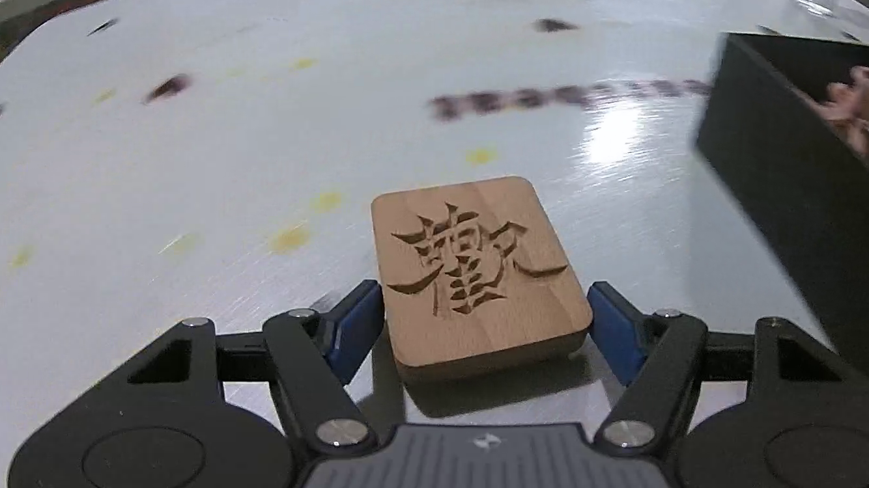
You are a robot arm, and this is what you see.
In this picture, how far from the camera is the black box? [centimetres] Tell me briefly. Measured from the camera, the black box is 15.4 centimetres away.
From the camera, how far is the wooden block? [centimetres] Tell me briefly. From the viewpoint of this photo, the wooden block is 14.1 centimetres away.
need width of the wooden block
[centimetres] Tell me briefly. Width-wise, the wooden block comes in at 5.6 centimetres.
